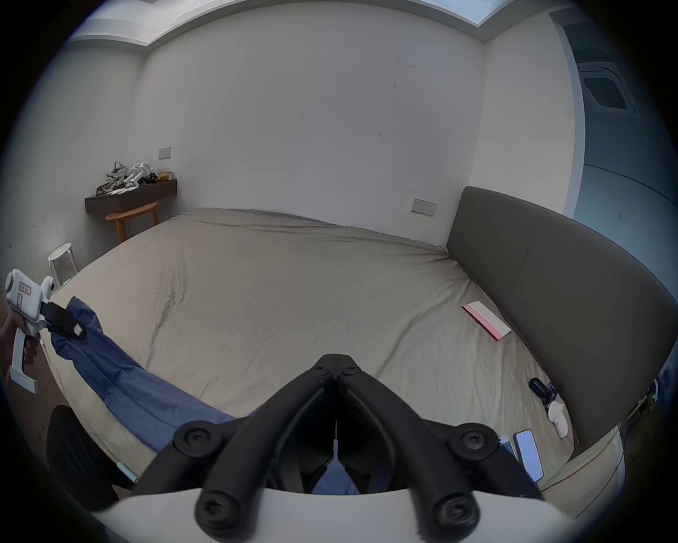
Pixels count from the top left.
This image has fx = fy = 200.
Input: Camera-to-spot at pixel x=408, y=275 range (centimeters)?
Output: 87.0 cm
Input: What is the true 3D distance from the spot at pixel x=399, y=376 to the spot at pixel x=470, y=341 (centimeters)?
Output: 31.6 cm
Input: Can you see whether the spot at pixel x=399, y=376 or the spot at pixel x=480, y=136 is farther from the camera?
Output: The spot at pixel x=480, y=136
